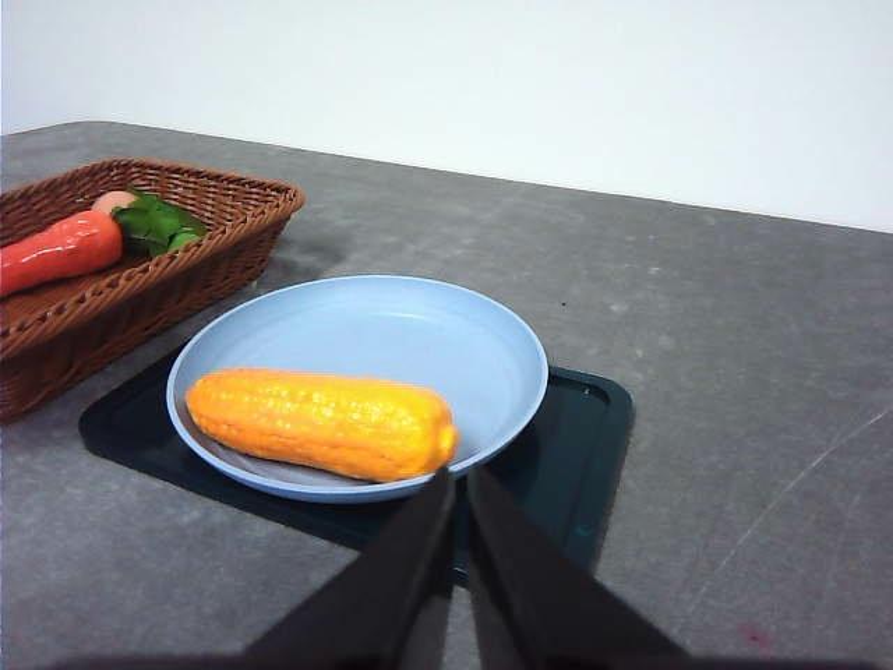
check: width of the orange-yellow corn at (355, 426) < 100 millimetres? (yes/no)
yes
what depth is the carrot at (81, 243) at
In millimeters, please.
The carrot at (81, 243) sits about 439 millimetres away.
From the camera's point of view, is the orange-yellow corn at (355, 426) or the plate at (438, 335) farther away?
The more distant is the plate.
